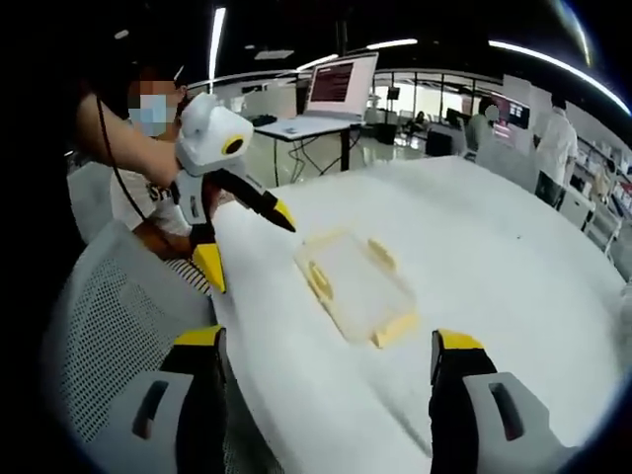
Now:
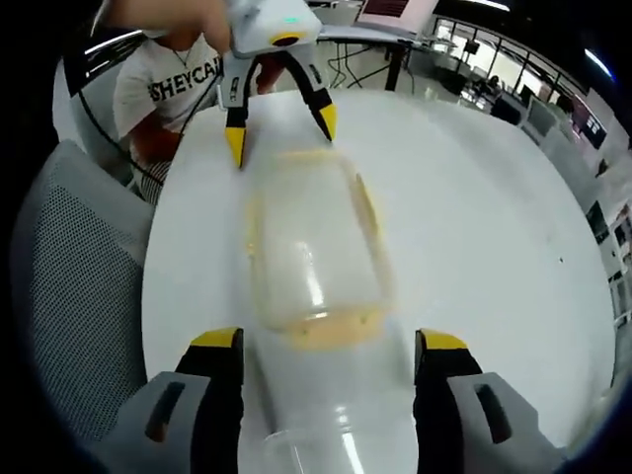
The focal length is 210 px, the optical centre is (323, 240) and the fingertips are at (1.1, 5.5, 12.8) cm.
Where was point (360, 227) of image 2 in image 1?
[378, 270]
